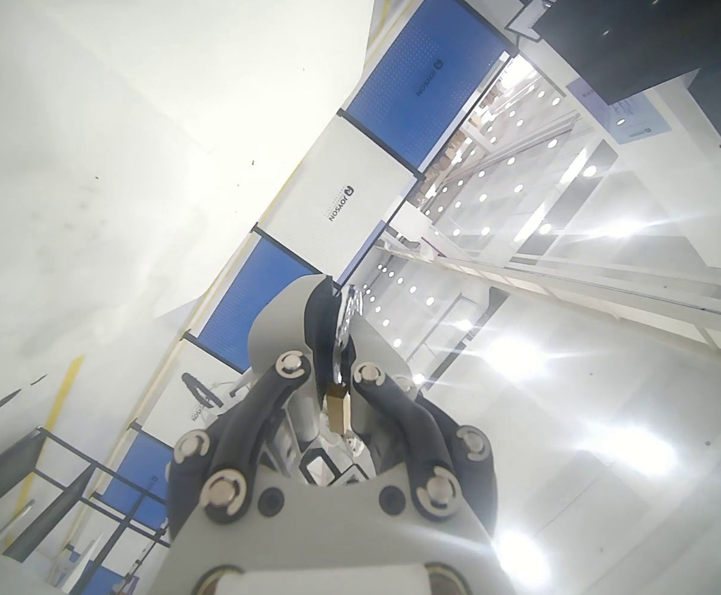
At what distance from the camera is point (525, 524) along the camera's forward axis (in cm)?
382.8

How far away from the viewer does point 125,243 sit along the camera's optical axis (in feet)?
0.836

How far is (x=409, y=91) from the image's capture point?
9.246 feet

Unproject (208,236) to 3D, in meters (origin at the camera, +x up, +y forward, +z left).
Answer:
(0.097, 0.443, 0.244)

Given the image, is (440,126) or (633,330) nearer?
(440,126)

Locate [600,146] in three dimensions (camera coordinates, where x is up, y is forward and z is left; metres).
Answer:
(2.196, 4.171, -3.490)

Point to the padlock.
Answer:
(338, 412)

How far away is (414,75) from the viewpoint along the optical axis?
2787 millimetres

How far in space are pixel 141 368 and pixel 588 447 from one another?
5.532 m

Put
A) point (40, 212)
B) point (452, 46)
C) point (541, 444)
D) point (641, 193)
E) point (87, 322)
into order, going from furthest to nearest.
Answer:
point (541, 444), point (641, 193), point (452, 46), point (87, 322), point (40, 212)

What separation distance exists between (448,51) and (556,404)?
180.56 inches

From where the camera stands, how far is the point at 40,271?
180mm

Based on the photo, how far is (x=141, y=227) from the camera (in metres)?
0.263

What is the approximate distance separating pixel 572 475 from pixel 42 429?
5530mm

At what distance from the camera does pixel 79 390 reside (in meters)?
1.844

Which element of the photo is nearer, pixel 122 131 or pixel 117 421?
pixel 122 131

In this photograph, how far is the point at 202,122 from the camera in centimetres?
24.5

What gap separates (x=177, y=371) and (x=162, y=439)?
1087 millimetres
